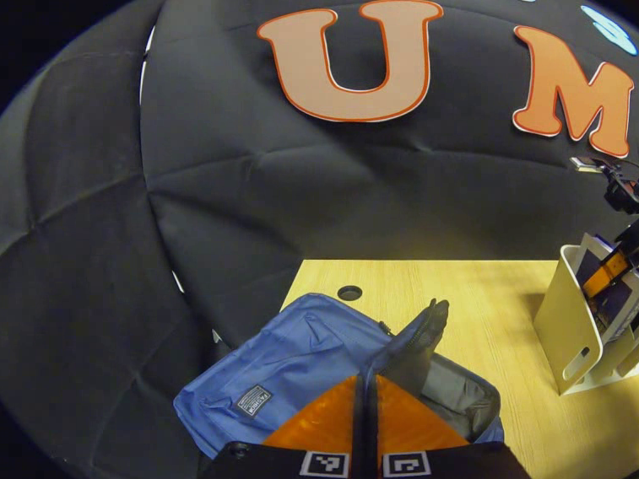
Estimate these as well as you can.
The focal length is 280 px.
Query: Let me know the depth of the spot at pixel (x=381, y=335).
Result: about 34 cm
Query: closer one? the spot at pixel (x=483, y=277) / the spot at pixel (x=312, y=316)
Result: the spot at pixel (x=312, y=316)
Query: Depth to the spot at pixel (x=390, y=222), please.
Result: about 62 cm
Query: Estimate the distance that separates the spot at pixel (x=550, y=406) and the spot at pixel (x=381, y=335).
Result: about 33 cm
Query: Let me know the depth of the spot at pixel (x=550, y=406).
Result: about 22 cm
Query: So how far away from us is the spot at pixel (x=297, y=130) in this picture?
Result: about 51 cm
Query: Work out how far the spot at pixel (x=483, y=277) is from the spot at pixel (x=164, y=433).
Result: about 94 cm
